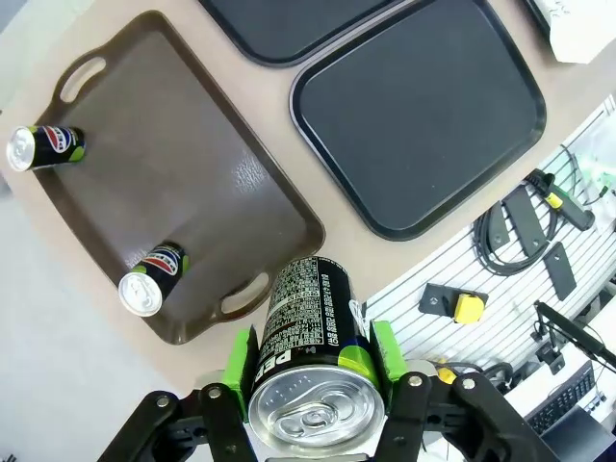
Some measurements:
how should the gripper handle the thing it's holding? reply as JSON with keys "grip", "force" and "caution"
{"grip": "hold around the curved side walls", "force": "gentle but firm", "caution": "thin metal can dent, and keep the pull tab from catching"}

Find the difference in distance from the camera, the spot at pixel (118, 371) versus the Pepsi can at (308, 328).
Roughly 37.7 centimeters.

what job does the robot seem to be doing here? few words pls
moving drink cans onto or off a tray

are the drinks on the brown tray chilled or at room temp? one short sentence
Can't tell their temperature from the photo.

How far is the spot at pixel (351, 307) from the Pepsi can at (308, 328)?
Roughly 2.9 centimeters.

